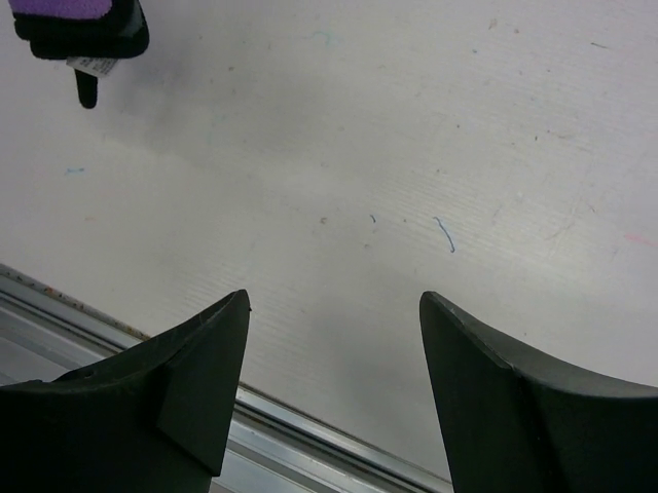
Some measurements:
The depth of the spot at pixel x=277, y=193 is 26.2 cm.
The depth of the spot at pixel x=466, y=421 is 9.8 cm.
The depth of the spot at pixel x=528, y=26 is 24.4 cm.
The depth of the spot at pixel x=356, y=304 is 25.0 cm.
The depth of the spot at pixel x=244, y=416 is 25.6 cm.
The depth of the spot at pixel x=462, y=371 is 10.1 cm.
